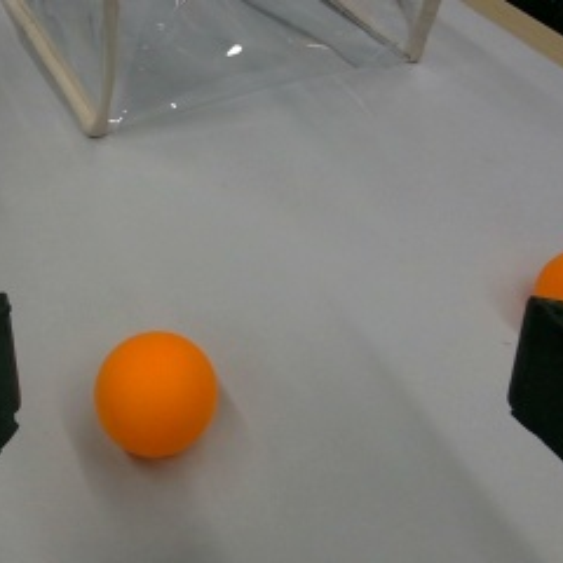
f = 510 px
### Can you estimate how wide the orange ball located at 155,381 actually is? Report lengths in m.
roughly 0.038 m

